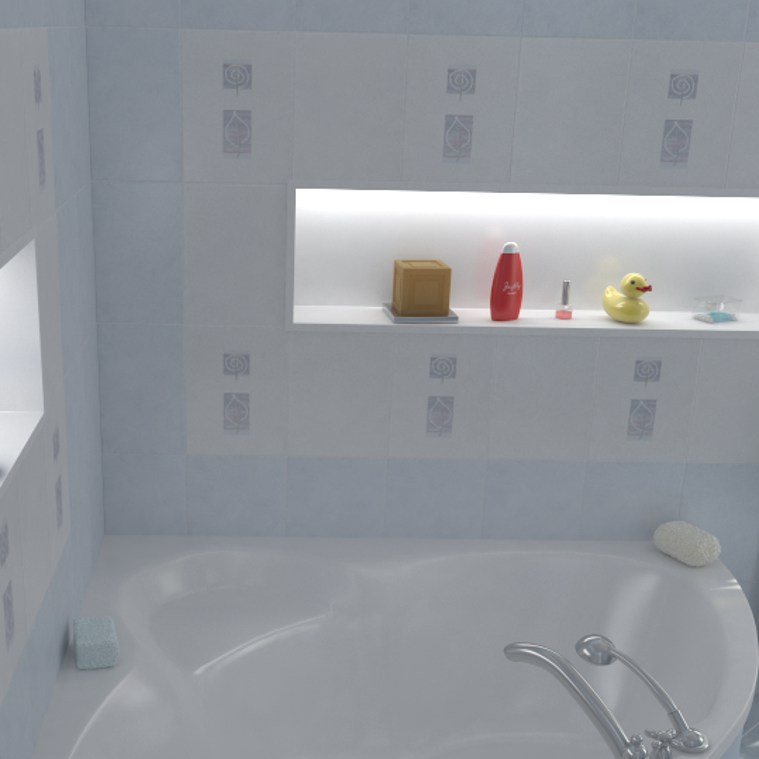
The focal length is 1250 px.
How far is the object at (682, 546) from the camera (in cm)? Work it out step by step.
Endpoints: (657, 527), (717, 559)
Real size ≈ 17.0 cm
Size in the image = √((717 − 657)² + (559 − 527)²) = 68 px
Distance = focal length × real size ÷ size in the image = 1250 × 17.0 ÷ 68 = 312.5 cm
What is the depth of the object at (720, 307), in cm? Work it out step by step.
Endpoints: (694, 309), (739, 308)
Real size ≈ 11.3 cm
Size in the image = √((739 − 694)² + (309 − 308)²) = 45 px
Distance = focal length × real size ÷ size in the image = 1250 × 11.3 ÷ 45 = 313.9 cm
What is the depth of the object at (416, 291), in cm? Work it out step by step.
Endpoints: (386, 313), (454, 313)
Real size ≈ 16.8 cm
Size in the image = 454 − 386 = 68 px
Distance = focal length × real size ÷ size in the image = 1250 × 16.8 ÷ 68 = 308.8 cm
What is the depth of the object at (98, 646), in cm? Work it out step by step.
Endpoints: (95, 616), (95, 669)
Real size ≈ 11.1 cm
Size in the image = 669 − 616 = 53 px
Distance = focal length × real size ÷ size in the image = 1250 × 11.1 ÷ 53 = 261.8 cm
